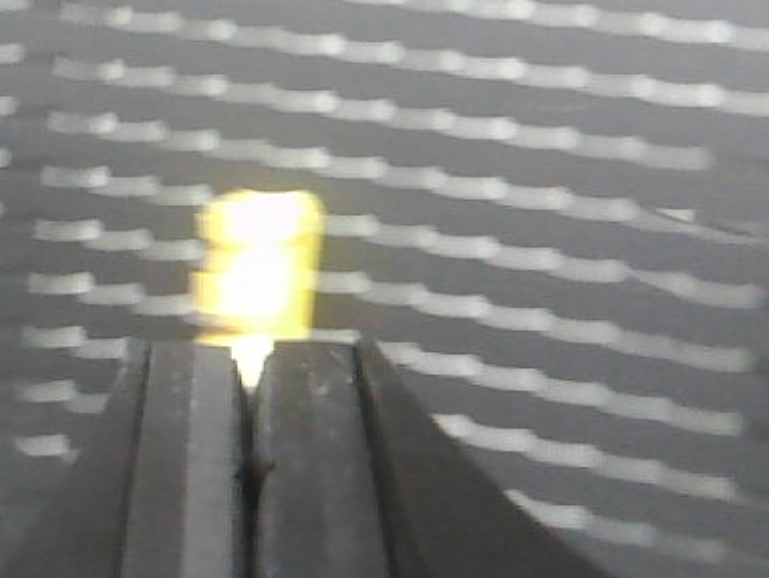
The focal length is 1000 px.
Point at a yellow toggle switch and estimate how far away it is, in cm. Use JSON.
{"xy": [260, 260], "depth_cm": 26.5}
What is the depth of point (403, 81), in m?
0.279
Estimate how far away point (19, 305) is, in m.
0.307
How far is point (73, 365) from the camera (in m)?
0.302
